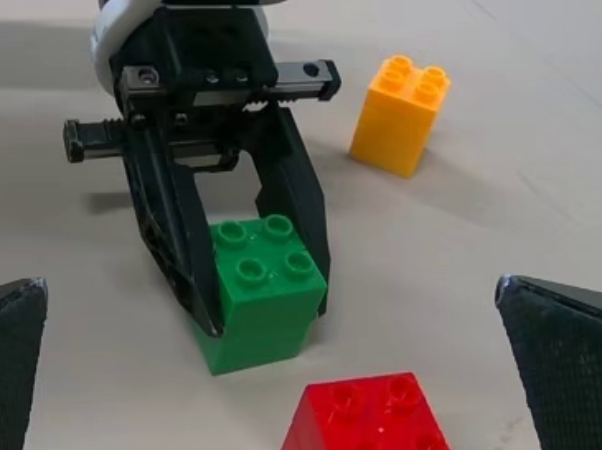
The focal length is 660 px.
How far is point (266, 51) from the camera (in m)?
0.208
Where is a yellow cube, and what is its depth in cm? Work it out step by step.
Location: (399, 114)
Opposite edges: (380, 169), (415, 66)
Span in pixels = sqrt((415 - 380)^2 + (169 - 66)^2) = 109 px
Real span ≈ 4.6 cm
Distance from the camera = focal length * real span / span in pixels = 660 * 4.6 / 109 = 27.9 cm
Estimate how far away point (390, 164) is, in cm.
28.5
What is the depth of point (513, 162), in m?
0.304
